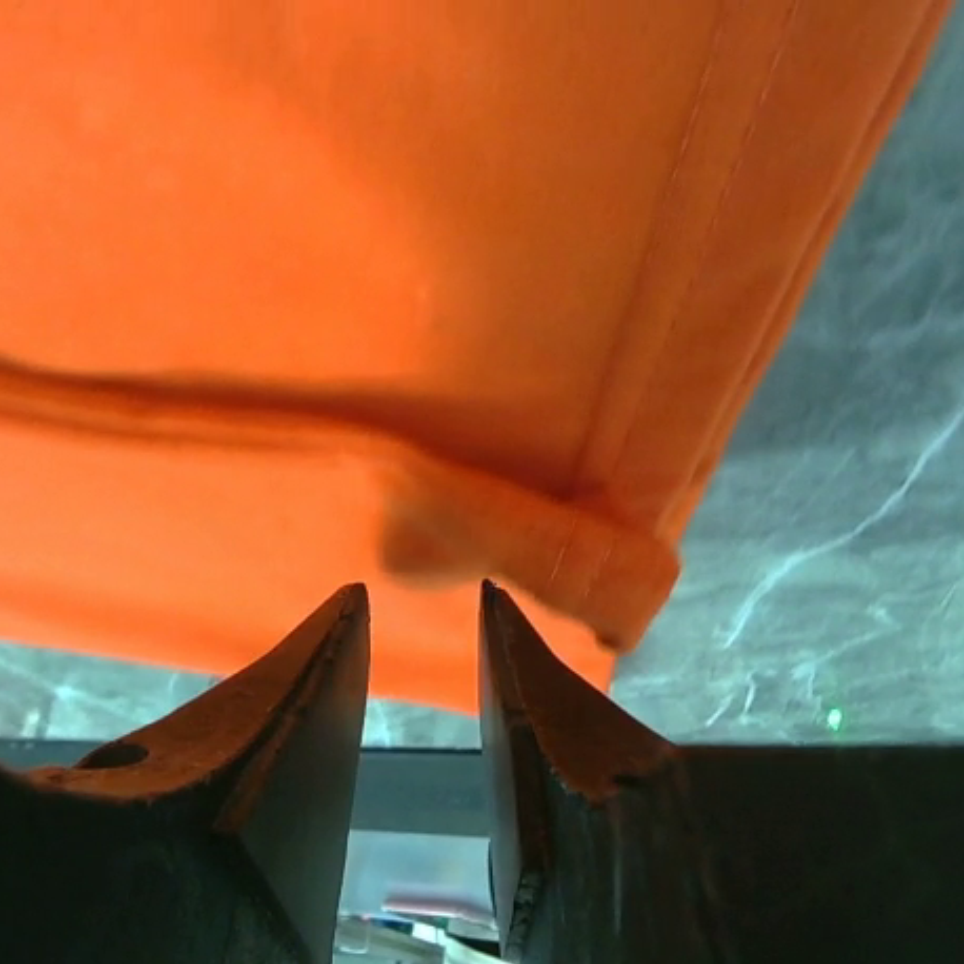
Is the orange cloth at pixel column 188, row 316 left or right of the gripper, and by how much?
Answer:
1.3 in to the left
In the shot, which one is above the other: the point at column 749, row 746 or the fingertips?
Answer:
The fingertips
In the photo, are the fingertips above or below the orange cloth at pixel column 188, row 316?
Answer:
Below
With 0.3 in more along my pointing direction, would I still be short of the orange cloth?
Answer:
Yes
